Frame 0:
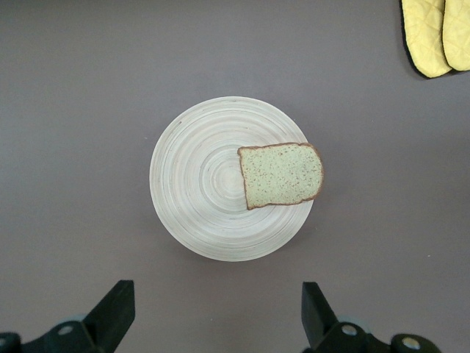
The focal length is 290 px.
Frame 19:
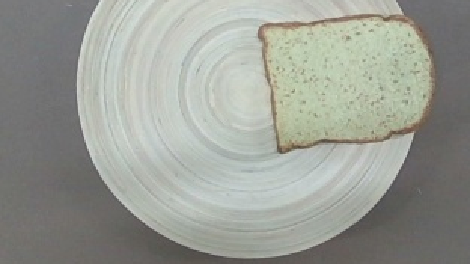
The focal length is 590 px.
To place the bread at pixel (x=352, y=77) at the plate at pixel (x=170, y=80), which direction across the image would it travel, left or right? Left.
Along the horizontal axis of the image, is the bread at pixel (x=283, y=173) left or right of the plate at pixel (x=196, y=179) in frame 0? Right.
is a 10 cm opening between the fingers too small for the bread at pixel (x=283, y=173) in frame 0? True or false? True.
